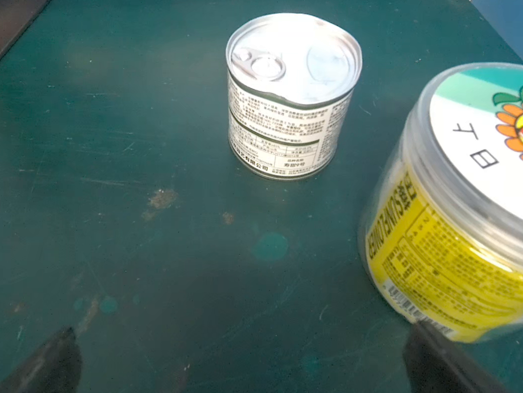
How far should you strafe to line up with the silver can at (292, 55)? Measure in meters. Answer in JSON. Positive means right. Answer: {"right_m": 0.028}
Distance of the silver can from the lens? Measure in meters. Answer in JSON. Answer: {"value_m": 0.198}
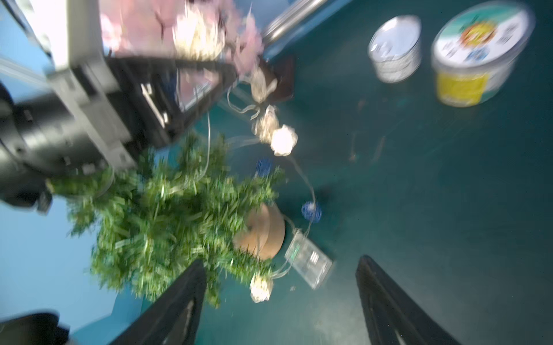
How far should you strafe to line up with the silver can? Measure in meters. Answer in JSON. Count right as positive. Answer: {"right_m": 0.186}
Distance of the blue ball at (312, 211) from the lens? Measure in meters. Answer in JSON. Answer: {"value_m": 0.388}
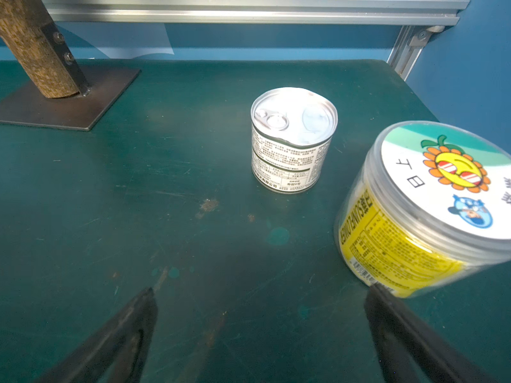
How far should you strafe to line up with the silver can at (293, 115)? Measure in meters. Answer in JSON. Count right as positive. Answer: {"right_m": 0.028}
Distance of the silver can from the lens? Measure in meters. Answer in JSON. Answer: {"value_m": 0.198}
